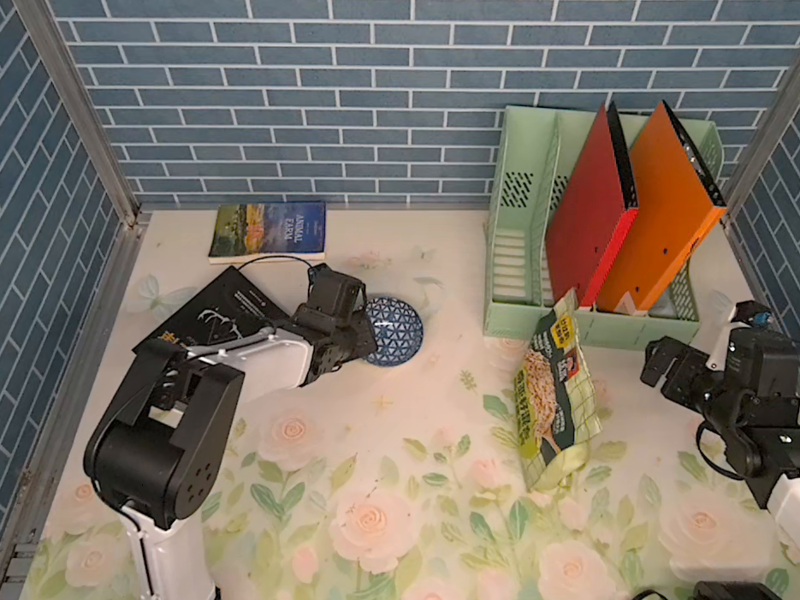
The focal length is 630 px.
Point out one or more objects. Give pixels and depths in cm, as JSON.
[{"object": "green oats bag", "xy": [557, 422], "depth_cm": 81.0}, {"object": "mint green file rack", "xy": [536, 151], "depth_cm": 106.4}, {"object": "red folder", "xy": [588, 229], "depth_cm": 83.2}]
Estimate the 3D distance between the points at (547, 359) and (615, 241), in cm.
18.5
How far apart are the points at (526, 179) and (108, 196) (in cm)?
78.8
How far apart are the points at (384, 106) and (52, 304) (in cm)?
63.4
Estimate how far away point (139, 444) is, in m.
0.508
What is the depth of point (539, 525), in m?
0.852
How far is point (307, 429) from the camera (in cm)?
93.7
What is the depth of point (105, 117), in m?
1.109
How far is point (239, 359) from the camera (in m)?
0.587
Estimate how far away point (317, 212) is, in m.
1.216
